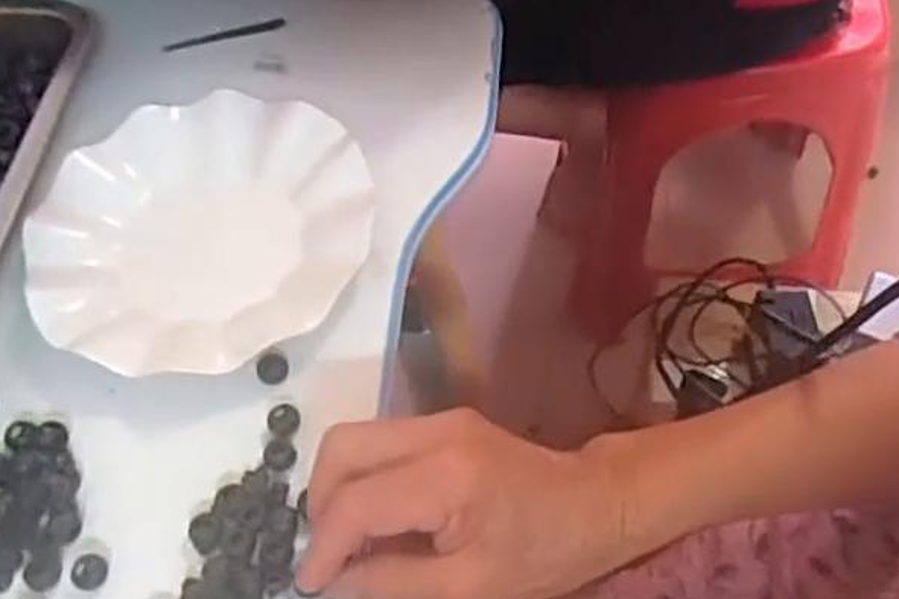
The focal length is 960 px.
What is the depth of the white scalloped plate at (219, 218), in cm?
53.1
